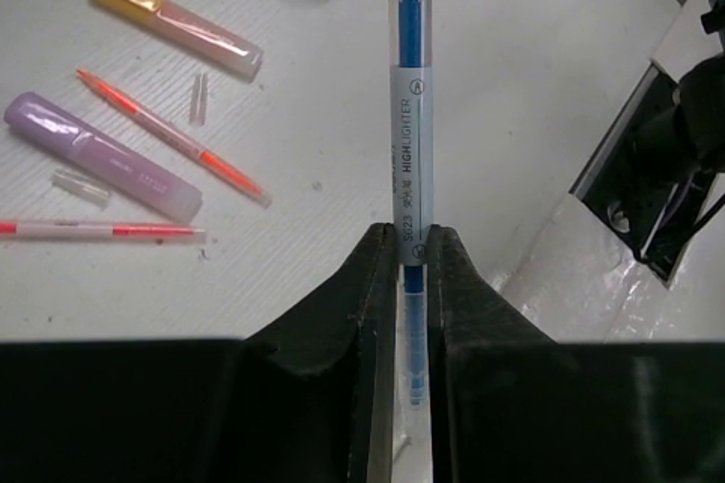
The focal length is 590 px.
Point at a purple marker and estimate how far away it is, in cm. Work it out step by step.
Location: (33, 118)
Edges: (94, 173), (112, 141)
Size in pixels = sqrt((112 - 94)**2 + (173 - 141)**2) = 37 px
True size ~ 2.3 cm
Distance = focal length * true size / size in pixels = 590 * 2.3 / 37 = 36.7 cm
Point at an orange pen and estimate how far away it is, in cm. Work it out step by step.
Location: (121, 100)
Edges: (78, 73), (269, 201)
Size in pixels = sqrt((269 - 78)**2 + (201 - 73)**2) = 230 px
True size ~ 14.5 cm
Distance = focal length * true size / size in pixels = 590 * 14.5 / 230 = 37.2 cm
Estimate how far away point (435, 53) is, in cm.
50.4
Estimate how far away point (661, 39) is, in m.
0.65
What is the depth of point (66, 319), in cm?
33.1
